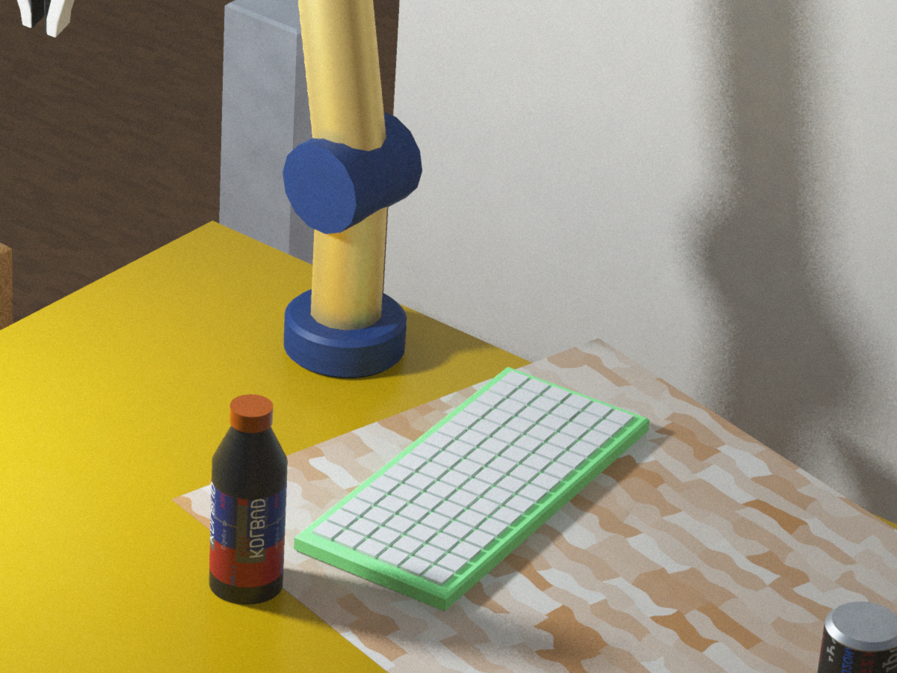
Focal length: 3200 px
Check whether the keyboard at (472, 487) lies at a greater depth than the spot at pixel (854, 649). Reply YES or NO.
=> YES
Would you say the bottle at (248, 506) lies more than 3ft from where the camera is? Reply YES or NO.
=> YES
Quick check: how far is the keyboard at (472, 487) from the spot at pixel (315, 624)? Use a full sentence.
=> Measured point to point, the keyboard at (472, 487) and the spot at pixel (315, 624) are 0.6ft apart.
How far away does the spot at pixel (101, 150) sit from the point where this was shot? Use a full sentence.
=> The spot at pixel (101, 150) appears at a camera distance of 16.0ft.
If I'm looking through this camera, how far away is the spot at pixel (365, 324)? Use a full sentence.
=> From where the picture was taken, the spot at pixel (365, 324) is about 8.4ft away.
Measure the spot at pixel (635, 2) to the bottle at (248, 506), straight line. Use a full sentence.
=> The actual distance between the spot at pixel (635, 2) and the bottle at (248, 506) is close to 2.3ft.
